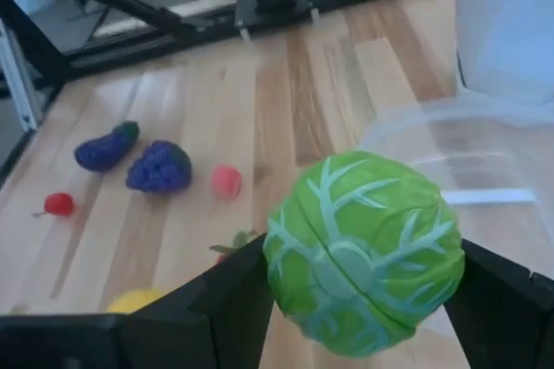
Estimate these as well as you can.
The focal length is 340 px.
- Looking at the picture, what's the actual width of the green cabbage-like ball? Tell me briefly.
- About 45 mm across.
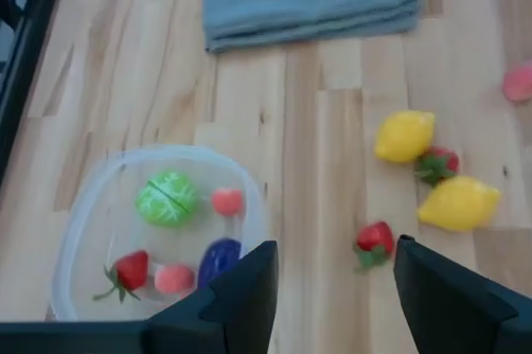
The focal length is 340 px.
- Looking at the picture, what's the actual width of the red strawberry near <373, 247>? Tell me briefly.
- About 32 mm across.
